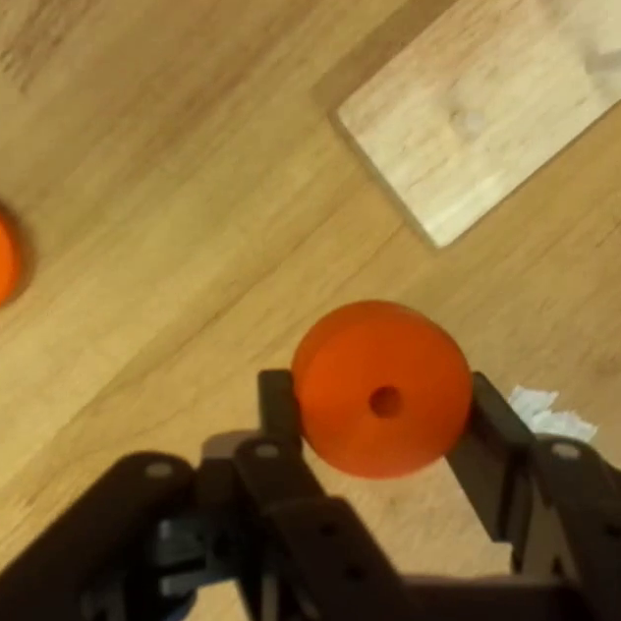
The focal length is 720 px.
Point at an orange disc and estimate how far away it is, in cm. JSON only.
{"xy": [382, 379], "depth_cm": 14.9}
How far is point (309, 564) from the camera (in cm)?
9.0
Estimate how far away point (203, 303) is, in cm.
23.2
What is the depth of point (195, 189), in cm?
22.4
